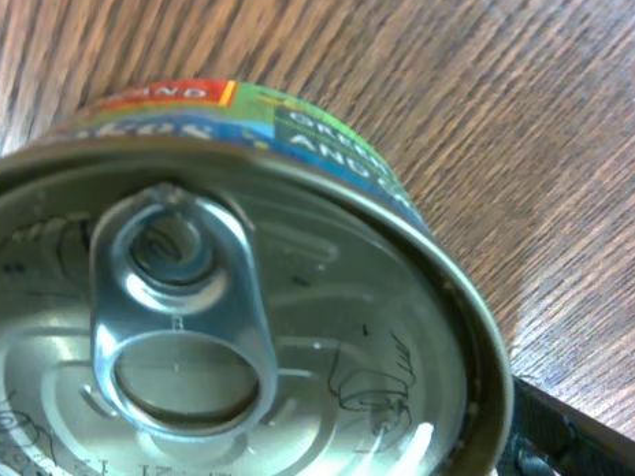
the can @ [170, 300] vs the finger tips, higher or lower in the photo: Higher.
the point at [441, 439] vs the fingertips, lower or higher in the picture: Lower.
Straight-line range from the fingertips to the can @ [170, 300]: 47 millimetres.
